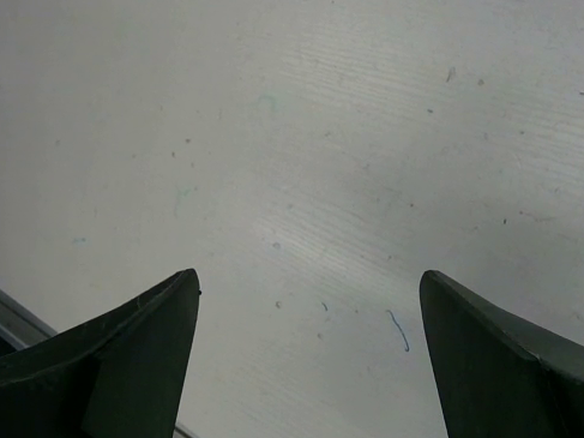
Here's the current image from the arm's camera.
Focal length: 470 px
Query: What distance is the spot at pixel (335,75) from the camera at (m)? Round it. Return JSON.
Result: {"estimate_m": 0.26}
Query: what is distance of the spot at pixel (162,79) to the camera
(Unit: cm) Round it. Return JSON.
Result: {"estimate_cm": 32}
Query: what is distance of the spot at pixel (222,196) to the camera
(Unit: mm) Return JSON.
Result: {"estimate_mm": 303}
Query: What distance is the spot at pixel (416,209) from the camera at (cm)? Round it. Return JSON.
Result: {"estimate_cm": 24}
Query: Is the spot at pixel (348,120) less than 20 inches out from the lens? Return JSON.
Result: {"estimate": true}
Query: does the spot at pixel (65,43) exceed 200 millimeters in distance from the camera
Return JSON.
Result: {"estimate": true}
